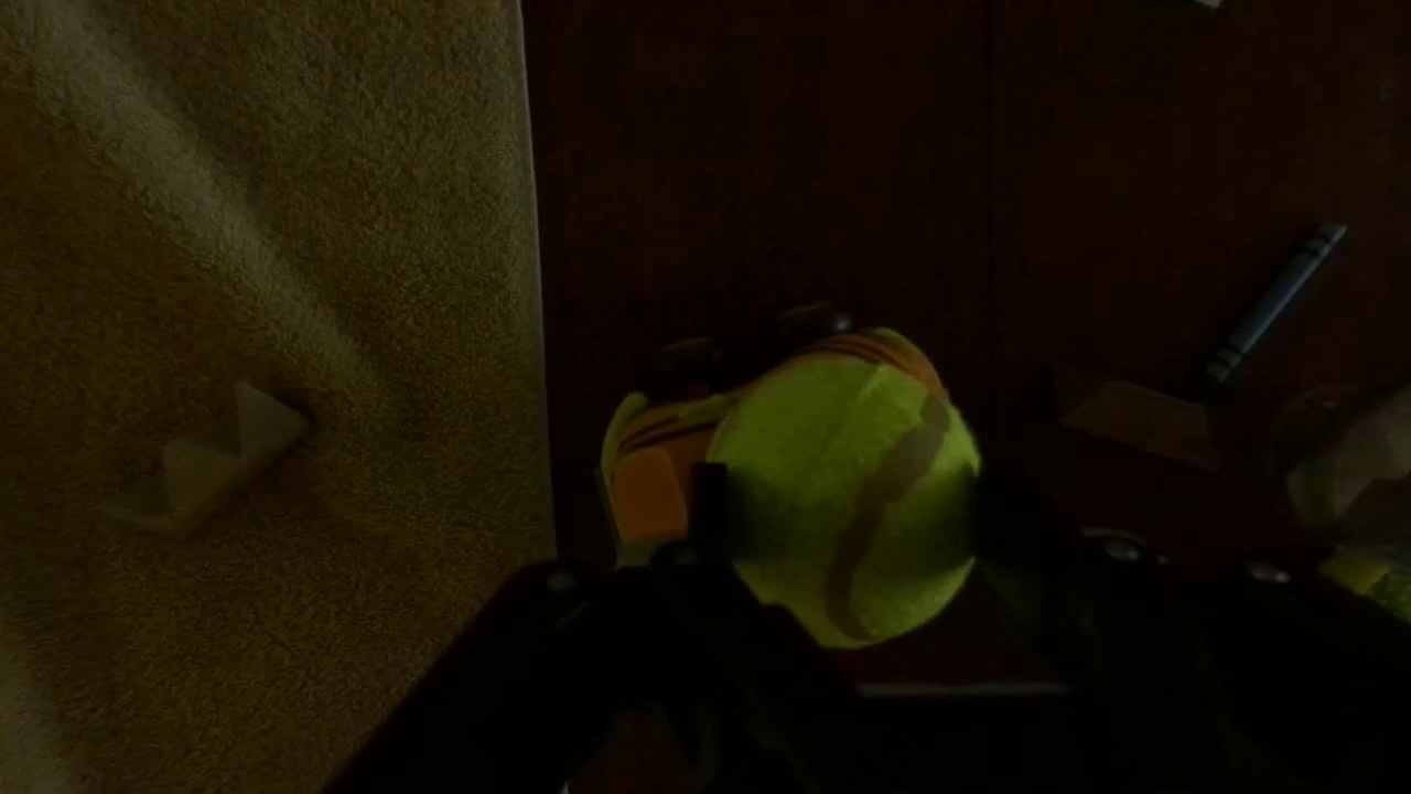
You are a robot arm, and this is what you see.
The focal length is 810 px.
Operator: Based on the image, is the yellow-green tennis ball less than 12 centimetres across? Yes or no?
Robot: yes
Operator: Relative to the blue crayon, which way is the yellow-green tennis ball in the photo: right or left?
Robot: left
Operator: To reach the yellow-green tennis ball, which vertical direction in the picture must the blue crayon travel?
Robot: down
